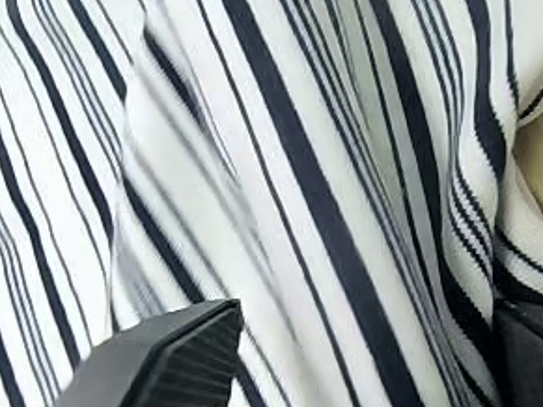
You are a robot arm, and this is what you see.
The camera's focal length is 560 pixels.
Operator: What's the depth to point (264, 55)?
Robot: 11.0 cm.
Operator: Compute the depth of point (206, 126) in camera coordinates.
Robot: 13.1 cm.
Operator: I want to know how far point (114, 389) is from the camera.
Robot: 7.0 cm.
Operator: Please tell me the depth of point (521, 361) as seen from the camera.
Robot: 7.6 cm.
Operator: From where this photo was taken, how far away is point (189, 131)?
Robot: 13.4 cm.
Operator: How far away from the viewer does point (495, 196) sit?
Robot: 9.0 cm.
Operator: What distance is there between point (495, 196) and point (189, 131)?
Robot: 7.1 cm.
